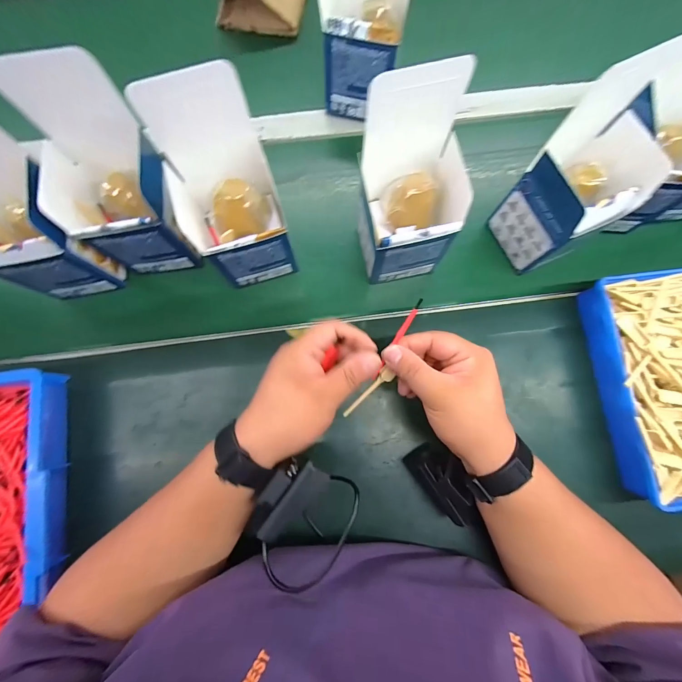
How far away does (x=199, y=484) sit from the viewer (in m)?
0.260

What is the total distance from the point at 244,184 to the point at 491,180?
311 mm

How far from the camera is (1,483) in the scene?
1.005ft

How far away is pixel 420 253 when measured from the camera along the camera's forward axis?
327mm

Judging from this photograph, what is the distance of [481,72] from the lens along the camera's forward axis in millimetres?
1312

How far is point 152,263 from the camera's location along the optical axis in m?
0.366

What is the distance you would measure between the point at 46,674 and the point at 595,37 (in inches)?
72.09

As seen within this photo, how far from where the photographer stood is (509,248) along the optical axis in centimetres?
37.6

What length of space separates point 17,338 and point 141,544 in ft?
1.898

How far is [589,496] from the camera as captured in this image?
0.343 metres

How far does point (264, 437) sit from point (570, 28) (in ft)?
5.418

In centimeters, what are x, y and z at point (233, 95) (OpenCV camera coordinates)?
(-8.3, -19.0, 24.3)

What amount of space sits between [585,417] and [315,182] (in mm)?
423

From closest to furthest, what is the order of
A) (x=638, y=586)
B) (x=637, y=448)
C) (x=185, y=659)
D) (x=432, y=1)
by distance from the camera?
(x=185, y=659) < (x=638, y=586) < (x=637, y=448) < (x=432, y=1)

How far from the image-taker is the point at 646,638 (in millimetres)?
219

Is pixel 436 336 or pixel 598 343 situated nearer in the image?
pixel 436 336

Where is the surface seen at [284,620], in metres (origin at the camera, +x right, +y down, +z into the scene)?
(-0.038, 0.188, 0.211)

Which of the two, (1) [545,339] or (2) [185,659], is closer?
(2) [185,659]

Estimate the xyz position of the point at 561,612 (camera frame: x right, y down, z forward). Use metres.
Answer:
(0.178, 0.219, 0.253)

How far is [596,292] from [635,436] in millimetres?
149

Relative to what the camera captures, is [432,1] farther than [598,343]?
Yes

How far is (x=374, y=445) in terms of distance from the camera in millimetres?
353

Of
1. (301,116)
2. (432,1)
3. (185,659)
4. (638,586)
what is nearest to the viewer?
(185,659)
